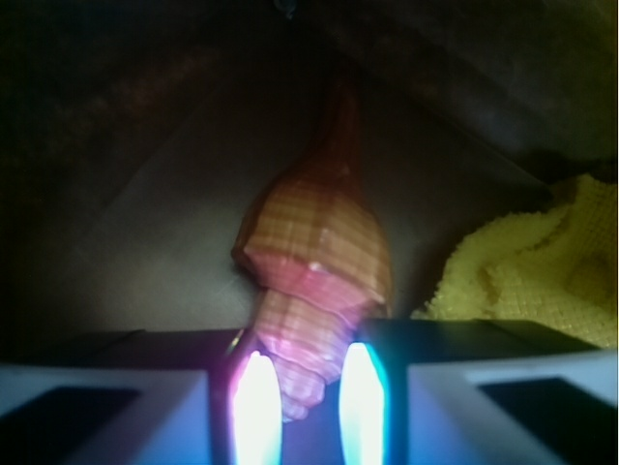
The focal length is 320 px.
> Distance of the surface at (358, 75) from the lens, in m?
Approximately 0.096 m
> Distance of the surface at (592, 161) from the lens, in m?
Approximately 0.087 m
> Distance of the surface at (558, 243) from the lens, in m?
Approximately 0.080 m
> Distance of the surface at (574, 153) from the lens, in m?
Approximately 0.088 m
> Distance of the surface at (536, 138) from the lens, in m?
Approximately 0.091 m
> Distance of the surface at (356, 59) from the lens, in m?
Approximately 0.097 m
